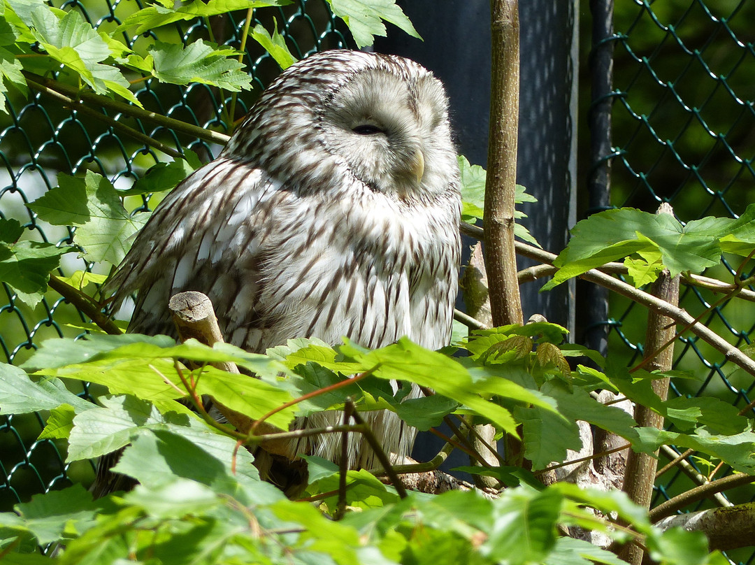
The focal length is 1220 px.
width across the thin twig located at (129,110): 0.009 m
the owl width: 0.255 m
